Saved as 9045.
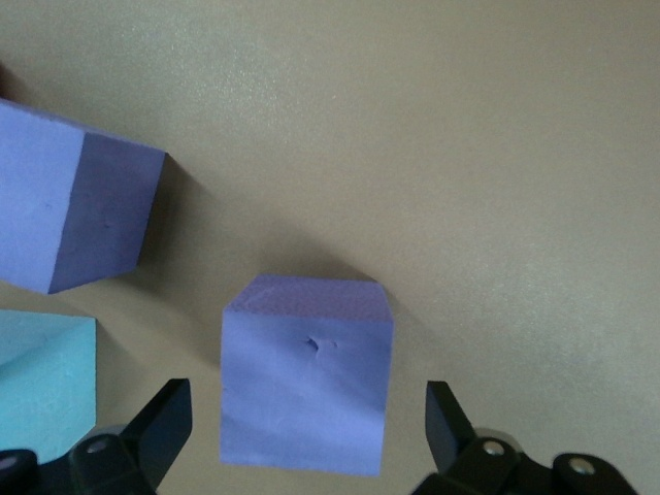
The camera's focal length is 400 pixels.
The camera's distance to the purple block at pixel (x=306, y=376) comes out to 14.0 centimetres.
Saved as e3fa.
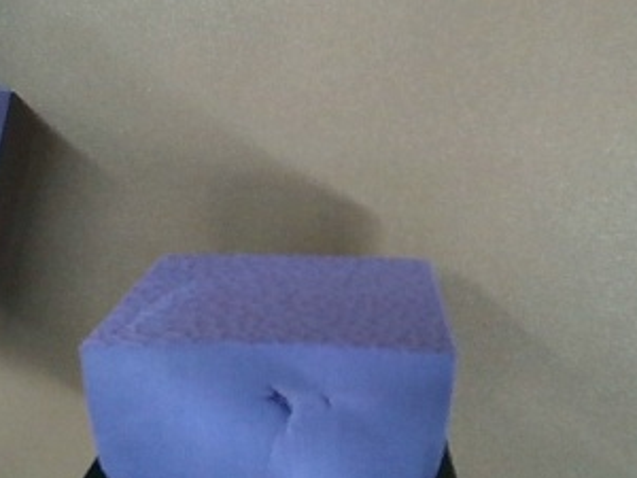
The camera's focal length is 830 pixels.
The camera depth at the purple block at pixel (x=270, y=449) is 13.2 centimetres.
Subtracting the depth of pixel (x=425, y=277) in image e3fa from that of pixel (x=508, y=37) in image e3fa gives 3.2 centimetres.
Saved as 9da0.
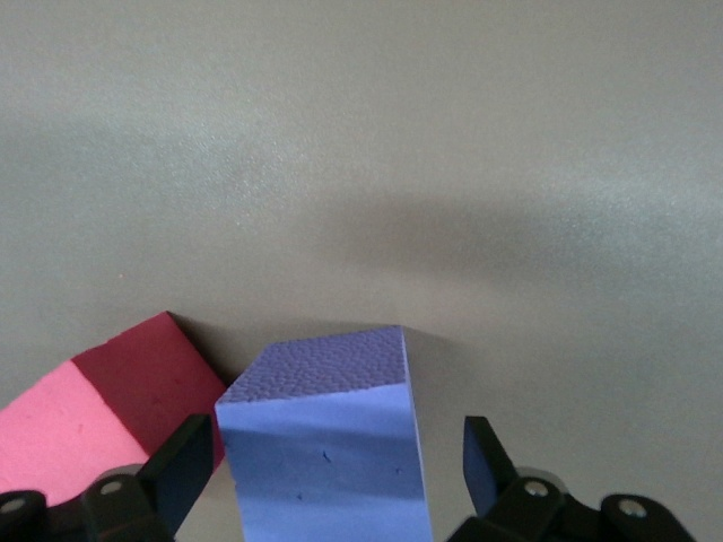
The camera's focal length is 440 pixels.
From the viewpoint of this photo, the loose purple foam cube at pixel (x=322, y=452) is 13.4 centimetres away.
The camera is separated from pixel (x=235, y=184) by 17.9 centimetres.
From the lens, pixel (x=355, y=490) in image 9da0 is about 13.5 centimetres away.
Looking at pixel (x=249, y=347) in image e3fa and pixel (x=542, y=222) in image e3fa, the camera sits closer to pixel (x=249, y=347) in image e3fa.
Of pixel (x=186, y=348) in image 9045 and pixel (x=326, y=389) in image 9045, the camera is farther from pixel (x=186, y=348) in image 9045.
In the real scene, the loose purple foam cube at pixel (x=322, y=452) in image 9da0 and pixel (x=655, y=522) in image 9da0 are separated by 8.5 centimetres, point to point.
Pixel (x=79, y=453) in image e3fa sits 22.8 centimetres from the camera.
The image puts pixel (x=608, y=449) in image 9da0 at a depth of 19.3 centimetres.
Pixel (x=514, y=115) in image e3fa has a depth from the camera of 20.2 centimetres.
